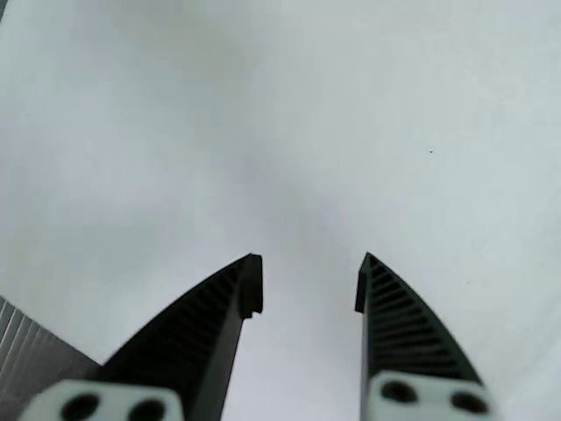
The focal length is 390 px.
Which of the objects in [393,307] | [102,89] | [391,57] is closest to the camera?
[393,307]

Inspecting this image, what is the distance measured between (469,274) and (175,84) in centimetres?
20.9

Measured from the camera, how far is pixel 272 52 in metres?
0.232

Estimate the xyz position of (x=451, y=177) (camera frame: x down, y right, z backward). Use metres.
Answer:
(-0.019, 0.096, -0.224)

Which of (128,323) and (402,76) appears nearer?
(402,76)

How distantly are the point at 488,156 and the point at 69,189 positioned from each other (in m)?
0.263

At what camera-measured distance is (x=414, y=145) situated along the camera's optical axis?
22.5 centimetres

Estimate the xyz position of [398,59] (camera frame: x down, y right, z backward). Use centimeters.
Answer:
(-8.4, 6.5, -22.0)

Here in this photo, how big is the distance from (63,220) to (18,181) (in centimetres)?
4.2

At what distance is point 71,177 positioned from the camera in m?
0.268

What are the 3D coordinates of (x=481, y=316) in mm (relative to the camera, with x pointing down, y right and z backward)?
(61, 117, -232)

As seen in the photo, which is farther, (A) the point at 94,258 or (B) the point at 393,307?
(A) the point at 94,258

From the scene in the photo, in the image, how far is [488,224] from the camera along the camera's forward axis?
22.4 centimetres

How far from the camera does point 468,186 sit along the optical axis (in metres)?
0.223

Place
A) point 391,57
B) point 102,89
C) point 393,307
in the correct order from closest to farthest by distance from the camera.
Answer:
point 393,307, point 391,57, point 102,89

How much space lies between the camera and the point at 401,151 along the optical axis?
0.227 meters

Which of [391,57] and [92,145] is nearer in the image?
[391,57]

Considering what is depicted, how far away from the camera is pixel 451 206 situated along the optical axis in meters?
0.226

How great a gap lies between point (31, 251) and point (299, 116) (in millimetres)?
212

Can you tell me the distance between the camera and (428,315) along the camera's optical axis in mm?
101

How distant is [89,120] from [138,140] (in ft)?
0.119

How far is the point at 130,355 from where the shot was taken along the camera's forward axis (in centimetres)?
8.6

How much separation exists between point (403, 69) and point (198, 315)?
182 millimetres
